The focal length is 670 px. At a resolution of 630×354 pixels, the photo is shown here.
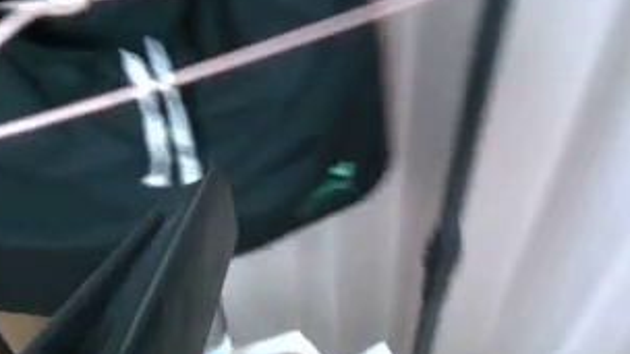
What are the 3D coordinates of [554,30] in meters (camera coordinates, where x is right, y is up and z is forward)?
(0.237, 0.146, 0.640)

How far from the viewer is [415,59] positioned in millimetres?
763

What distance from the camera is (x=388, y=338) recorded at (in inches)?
46.66

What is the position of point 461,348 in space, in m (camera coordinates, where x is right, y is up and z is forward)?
(0.254, -0.298, 1.115)

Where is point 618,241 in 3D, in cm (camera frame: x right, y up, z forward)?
(38.9, -8.1, 80.2)

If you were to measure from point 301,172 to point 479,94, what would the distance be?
1.098 feet

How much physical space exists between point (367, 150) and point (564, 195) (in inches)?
9.91

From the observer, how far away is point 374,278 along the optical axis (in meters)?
1.081

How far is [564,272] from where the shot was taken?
2.913 ft

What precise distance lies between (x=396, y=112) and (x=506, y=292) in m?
0.342

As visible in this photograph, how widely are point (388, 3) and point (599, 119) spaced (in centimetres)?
26.1

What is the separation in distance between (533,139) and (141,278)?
27.55 inches

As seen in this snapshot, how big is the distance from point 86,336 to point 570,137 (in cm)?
70.7

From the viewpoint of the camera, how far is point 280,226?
788 millimetres

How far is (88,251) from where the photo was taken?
0.680 m

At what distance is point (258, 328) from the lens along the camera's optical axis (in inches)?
50.74

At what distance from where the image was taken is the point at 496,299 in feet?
3.242

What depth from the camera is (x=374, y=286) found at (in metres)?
1.098
